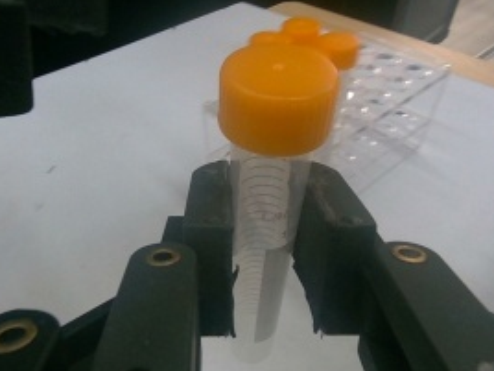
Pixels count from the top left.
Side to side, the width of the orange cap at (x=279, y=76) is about 0.018m.
